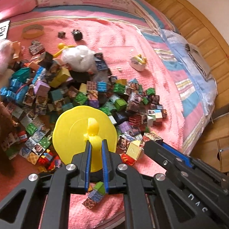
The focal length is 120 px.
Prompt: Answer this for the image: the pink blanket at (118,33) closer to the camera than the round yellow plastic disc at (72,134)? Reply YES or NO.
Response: NO

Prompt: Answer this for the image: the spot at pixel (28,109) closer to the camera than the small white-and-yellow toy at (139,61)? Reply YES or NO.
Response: YES

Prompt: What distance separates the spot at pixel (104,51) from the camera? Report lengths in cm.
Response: 39.2 centimetres

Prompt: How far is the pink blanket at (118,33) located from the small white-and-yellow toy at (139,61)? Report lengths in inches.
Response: 8.9 inches

